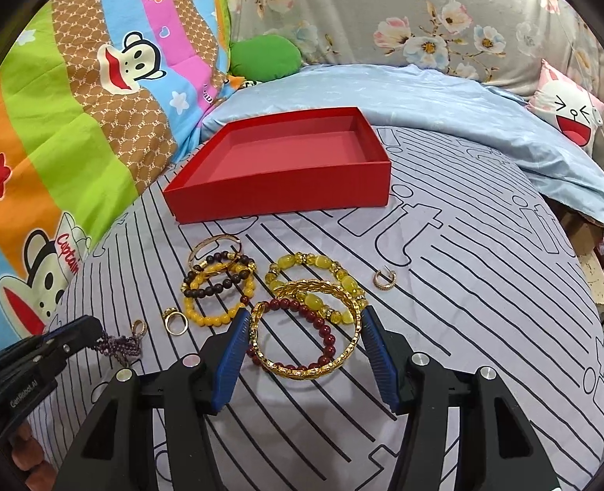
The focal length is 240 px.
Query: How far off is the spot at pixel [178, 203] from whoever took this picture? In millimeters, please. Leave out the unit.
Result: 243
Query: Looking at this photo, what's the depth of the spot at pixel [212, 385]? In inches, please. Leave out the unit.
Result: 2.6
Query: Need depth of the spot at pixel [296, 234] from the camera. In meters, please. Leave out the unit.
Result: 0.227
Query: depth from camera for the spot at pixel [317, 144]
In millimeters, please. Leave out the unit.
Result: 370
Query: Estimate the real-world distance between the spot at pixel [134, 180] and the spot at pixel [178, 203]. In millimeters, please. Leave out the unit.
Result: 215
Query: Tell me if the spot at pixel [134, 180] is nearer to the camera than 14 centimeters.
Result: No
